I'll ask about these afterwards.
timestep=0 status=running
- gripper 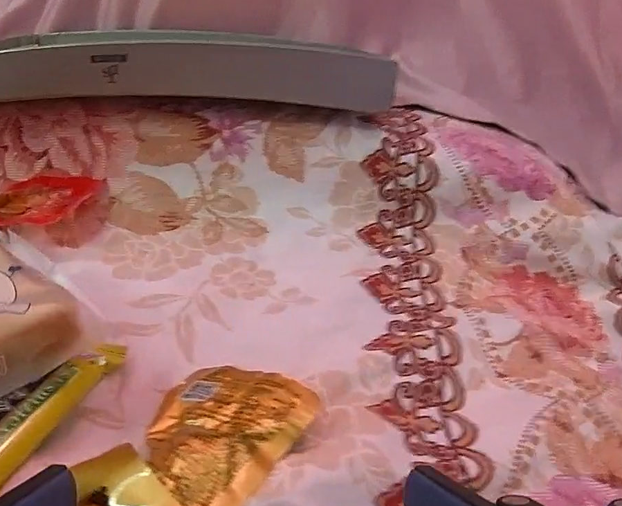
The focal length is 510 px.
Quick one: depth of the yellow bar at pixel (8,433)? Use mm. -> 154 mm.
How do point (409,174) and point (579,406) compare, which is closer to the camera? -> Point (579,406).
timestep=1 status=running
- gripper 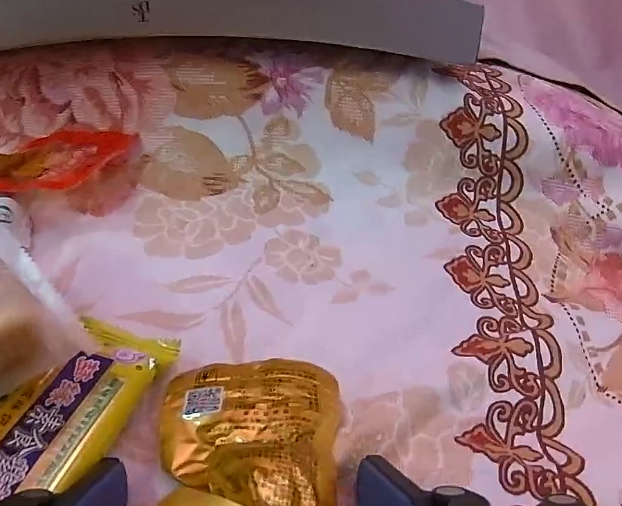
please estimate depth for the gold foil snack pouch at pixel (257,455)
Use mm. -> 124 mm.
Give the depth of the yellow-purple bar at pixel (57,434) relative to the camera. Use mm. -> 132 mm.
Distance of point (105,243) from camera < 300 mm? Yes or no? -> Yes.
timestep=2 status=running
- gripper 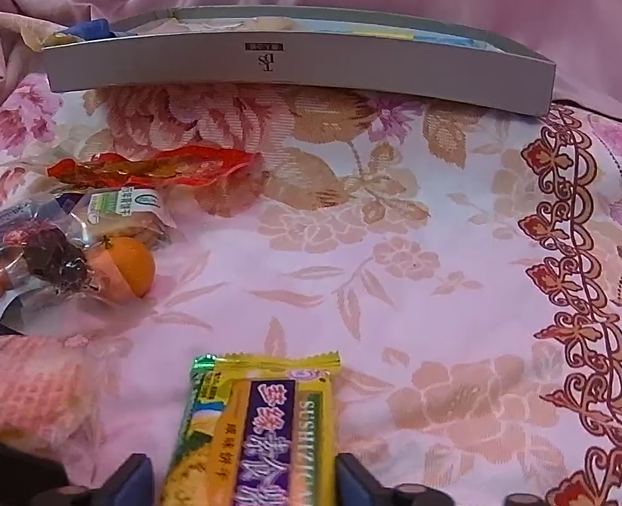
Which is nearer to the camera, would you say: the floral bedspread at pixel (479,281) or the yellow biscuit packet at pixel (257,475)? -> The yellow biscuit packet.
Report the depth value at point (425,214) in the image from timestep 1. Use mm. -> 270 mm.
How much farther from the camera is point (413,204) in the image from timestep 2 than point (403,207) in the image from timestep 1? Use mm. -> 44 mm.
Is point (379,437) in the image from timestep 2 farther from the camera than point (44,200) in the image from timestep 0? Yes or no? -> No.
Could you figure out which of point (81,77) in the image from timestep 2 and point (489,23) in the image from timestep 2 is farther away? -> Point (489,23) in the image from timestep 2.
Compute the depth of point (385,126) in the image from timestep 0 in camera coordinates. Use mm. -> 353 mm.
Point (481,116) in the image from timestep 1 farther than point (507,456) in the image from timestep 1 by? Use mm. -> 117 mm.
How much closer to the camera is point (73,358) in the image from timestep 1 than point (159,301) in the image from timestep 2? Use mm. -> 83 mm.
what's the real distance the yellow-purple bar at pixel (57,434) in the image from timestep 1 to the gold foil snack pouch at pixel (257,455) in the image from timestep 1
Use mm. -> 62 mm.
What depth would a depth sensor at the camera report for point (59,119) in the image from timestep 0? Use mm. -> 338 mm.
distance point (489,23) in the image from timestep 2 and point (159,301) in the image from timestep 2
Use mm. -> 488 mm.
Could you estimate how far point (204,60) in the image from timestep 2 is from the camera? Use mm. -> 314 mm.
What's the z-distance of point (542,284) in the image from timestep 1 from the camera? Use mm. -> 242 mm.
